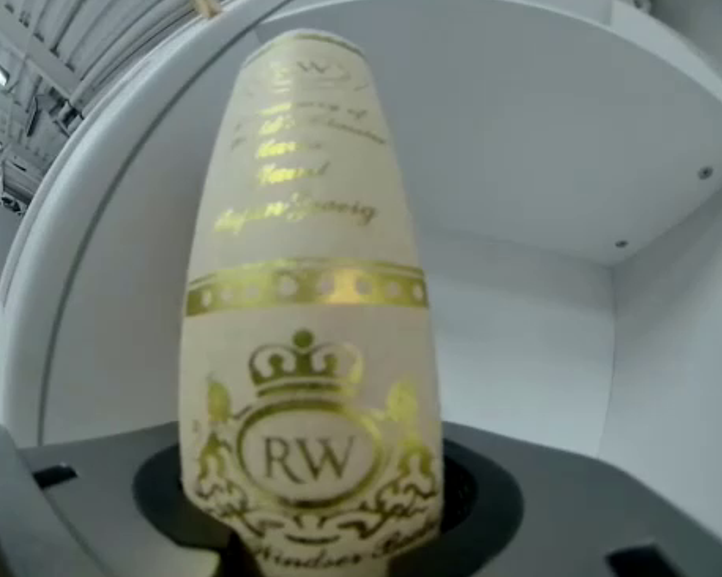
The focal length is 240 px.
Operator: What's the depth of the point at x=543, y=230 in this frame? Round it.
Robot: 25 centimeters.
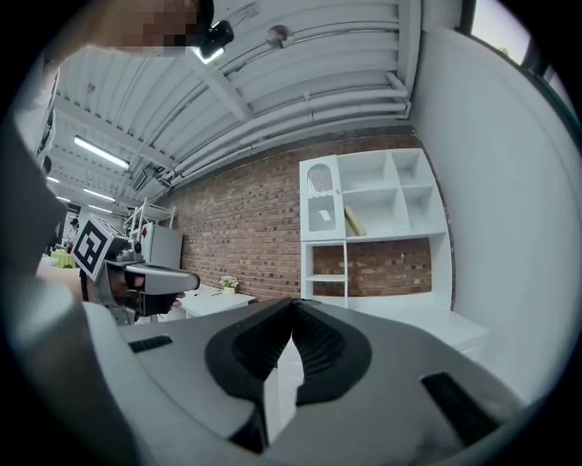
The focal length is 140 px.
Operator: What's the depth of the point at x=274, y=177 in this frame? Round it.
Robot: 154 centimeters.
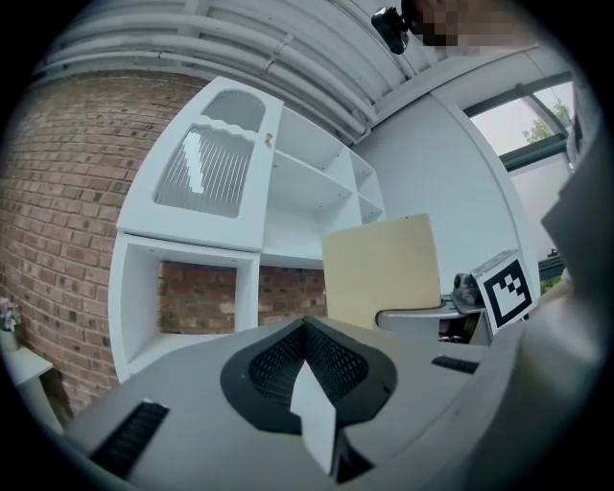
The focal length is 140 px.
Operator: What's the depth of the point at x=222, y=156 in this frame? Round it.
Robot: 29 centimeters.
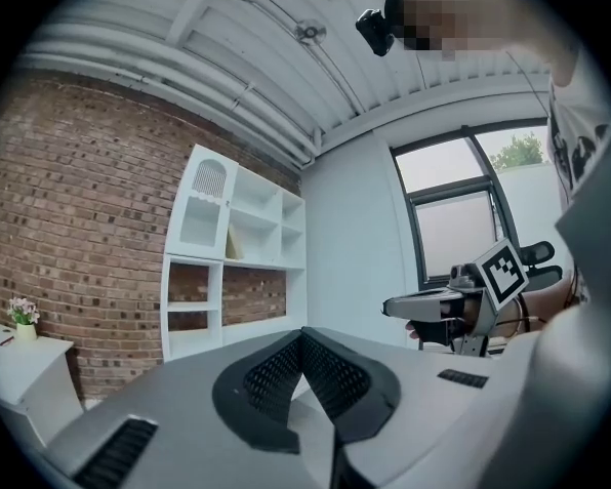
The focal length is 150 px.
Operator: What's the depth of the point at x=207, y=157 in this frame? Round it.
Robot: 78 centimeters.
